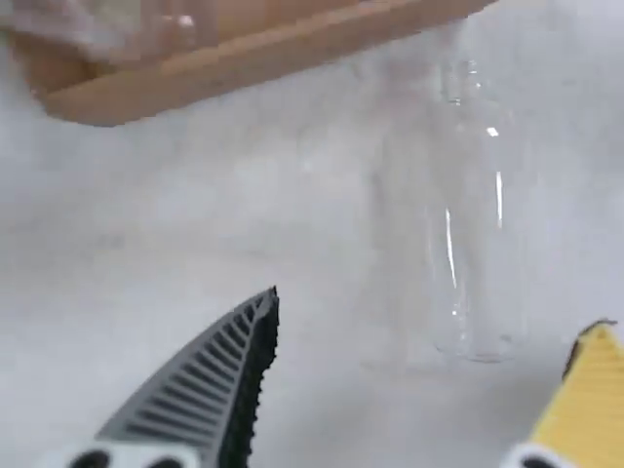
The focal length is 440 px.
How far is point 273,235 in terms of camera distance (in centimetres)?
19.2

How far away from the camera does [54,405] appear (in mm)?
189

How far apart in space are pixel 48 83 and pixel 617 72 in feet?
0.757

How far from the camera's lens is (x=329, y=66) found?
0.614 ft

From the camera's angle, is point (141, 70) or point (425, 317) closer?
point (141, 70)

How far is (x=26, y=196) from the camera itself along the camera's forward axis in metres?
0.180

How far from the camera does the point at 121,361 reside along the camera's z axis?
0.191 metres

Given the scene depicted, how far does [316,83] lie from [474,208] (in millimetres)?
90

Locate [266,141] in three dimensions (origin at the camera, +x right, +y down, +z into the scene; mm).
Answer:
(-20, -39, 187)

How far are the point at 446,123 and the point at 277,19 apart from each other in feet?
0.276

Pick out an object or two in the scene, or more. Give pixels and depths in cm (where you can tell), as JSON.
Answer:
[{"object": "clear bottle", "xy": [468, 224]}, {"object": "cardboard box", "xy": [245, 58], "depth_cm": 13.9}]

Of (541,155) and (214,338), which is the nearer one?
(214,338)

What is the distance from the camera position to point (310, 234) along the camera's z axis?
19.3 cm

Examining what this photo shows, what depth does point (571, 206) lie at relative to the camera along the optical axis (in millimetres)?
206

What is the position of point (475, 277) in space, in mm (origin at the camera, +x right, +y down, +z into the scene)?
(75, 20, 205)

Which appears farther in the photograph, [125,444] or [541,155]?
[541,155]

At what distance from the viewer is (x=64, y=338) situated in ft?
0.615

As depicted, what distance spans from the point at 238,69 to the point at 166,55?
4.4 centimetres
